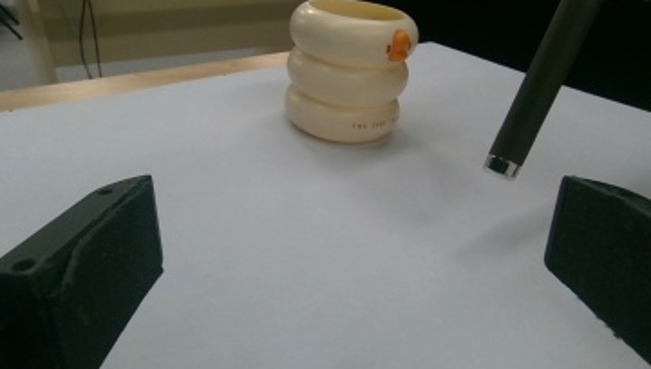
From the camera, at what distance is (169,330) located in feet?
0.56

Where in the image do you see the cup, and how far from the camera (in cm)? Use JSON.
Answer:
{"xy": [348, 75], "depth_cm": 29.6}

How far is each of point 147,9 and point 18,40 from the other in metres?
1.70

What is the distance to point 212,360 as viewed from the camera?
0.16 metres

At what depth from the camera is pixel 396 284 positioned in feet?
0.69

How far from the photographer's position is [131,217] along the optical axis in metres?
0.08

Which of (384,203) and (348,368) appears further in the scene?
(384,203)

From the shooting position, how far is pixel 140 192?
0.08 m

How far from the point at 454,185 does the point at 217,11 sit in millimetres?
1434

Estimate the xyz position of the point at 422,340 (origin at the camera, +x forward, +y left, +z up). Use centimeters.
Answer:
(18.3, -4.4, -7.2)

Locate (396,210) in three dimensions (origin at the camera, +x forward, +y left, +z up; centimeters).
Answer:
(26.5, -4.7, -1.7)

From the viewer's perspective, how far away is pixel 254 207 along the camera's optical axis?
0.25 metres

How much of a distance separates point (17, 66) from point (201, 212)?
2.54 meters

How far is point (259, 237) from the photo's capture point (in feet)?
0.74

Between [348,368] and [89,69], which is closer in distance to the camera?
[348,368]

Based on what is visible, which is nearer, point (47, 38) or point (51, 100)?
point (51, 100)

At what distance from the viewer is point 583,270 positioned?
3.41 inches

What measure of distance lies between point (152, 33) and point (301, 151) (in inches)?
52.70
